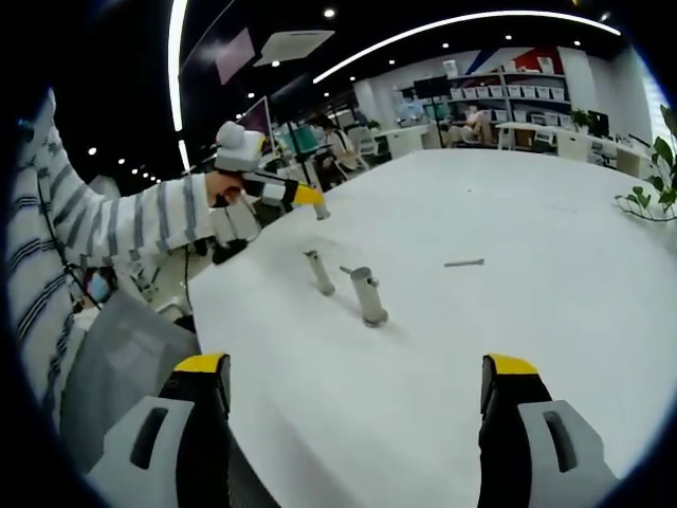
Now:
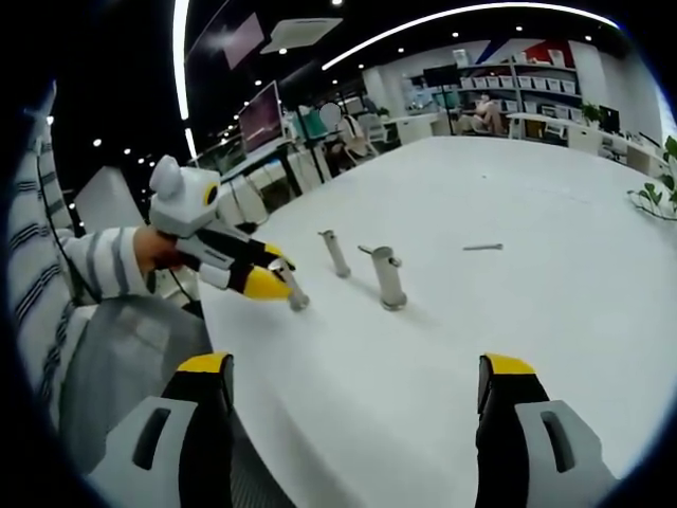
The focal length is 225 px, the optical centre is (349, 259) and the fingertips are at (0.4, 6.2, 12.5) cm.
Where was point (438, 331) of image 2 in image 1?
[419, 346]
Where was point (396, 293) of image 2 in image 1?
[376, 311]
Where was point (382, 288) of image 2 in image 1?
[362, 306]
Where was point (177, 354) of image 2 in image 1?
[171, 361]
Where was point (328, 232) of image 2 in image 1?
[312, 252]
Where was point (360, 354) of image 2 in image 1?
[342, 368]
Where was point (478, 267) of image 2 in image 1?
[460, 281]
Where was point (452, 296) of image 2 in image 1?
[431, 313]
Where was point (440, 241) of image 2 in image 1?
[422, 258]
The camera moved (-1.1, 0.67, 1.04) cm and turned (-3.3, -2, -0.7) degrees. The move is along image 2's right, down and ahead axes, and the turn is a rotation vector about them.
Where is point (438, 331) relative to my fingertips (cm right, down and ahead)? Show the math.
Same point in image 1: (419, 346)
Lens distortion: too large to triangulate
Depth by eye ≈ 18.1 cm
Right of the camera ≈ 7.9 cm
Down from the camera ≈ 6.4 cm
Offset = (right, down, depth) − fingertips = (7.9, 6.4, 18.1) − (0.4, 6.2, 12.5) = (7.5, 0.2, 5.6) cm
Between the fingers? no
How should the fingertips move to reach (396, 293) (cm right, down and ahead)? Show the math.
Same point in image 1: (376, 311)
Lens distortion: small
Without the rotation = (376, 311) rotated by (3.3, 2, 0.7) degrees = (383, 298)
Disparity in x = 383 − 396 = -13 px
Pixels from centre = 383 − 349 = 34 px
Depth = (focal length × move right − pixels from centre × move ahead) ÷ disparity = (225 × (-1.1) − 34 × 1.04) ÷ (-13) = (-247.5 − 35.36) ÷ (-13) = -282.86 ÷ (-13) = 21.8 cm
Right of the camera = (x − centre x) × depth ÷ focal length = (396 − 349) × 21.8 ÷ 225 = 4.6 cm
Down from the camera = (y − centre y) × depth ÷ focal length = (293 − 259) × 21.8 ÷ 225 = 3.3 cm
Offset = (right, down, depth) − fingertips = (4.6, 3.3, 21.8) − (0.4, 6.2, 12.5) = (4.2, -2.9, 9.3) cm
Between the fingers? no
